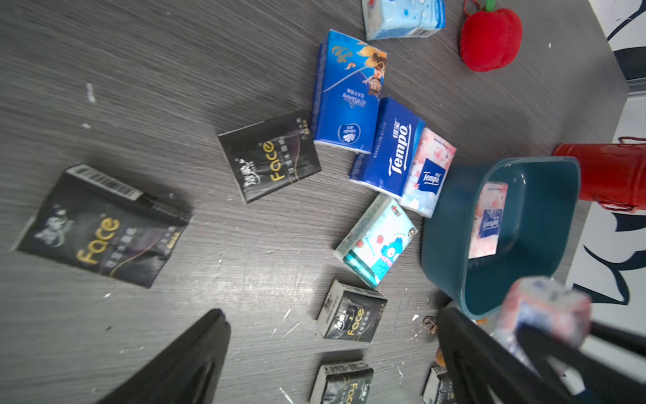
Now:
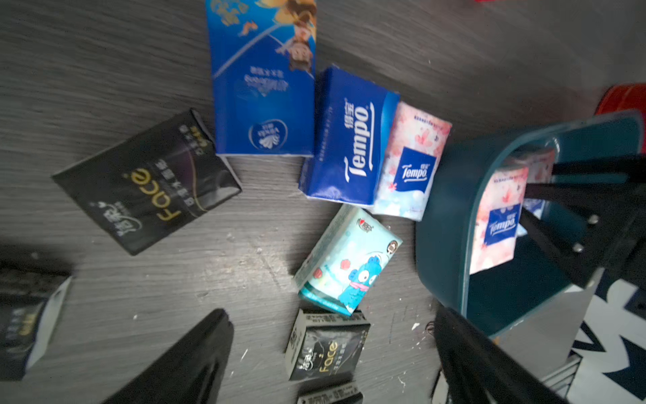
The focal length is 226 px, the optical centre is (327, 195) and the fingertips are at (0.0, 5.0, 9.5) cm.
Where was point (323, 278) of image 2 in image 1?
[363, 248]
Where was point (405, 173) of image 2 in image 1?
[425, 177]
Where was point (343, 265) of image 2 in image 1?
[378, 239]
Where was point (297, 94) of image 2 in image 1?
[369, 110]
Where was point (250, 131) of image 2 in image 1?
[339, 129]
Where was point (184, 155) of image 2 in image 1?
[295, 137]
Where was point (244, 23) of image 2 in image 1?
[349, 62]
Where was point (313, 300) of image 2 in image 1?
[353, 265]
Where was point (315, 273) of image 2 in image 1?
[357, 243]
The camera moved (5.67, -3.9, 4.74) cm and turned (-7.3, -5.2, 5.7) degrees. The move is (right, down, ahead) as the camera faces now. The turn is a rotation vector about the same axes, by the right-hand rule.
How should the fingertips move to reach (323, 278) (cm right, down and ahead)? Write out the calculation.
Same point in image 1: (363, 248)
Lens distortion: small
Without the rotation = (363, 248) rotated by (7.3, 5.2, -5.7) degrees = (387, 214)
Shift in x = 387 - 323 = 64 px
Pixels from centre = 387 - 327 = 60 px
Depth = (focal length · move right - pixels from centre · move ahead) / shift = (226 · 5.67 - 60 · 4.74) / 64 = (1281.42 - 284.4) / 64 = 997.02 / 64 = 15.6 cm
Right of the camera ≈ -0.3 cm
Down from the camera ≈ 5.4 cm
Offset = (right, down, depth) - fingertips = (-0.3, 5.4, 15.6) - (0.0, 5.0, 9.5) = (-0.3, 0.4, 6.1) cm
Between the fingers? no
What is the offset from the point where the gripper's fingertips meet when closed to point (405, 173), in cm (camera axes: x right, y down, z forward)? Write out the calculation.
Same point in image 1: (425, 177)
Lens distortion: small
Without the rotation = (425, 177) rotated by (7.3, 5.2, -5.7) degrees = (449, 135)
Shift in x = 449 - 405 = 44 px
Pixels from centre = 449 - 327 = 122 px
Depth = (focal length · move right - pixels from centre · move ahead) / shift = (226 · 5.67 - 122 · 4.74) / 44 = (1281.42 - 578.28) / 44 = 703.14 / 44 = 16.0 cm
Right of the camera ≈ 5.5 cm
Down from the camera ≈ -1.4 cm
Offset = (right, down, depth) - fingertips = (5.5, -1.4, 16.0) - (0.0, 5.0, 9.5) = (5.5, -6.4, 6.5) cm
Between the fingers? no
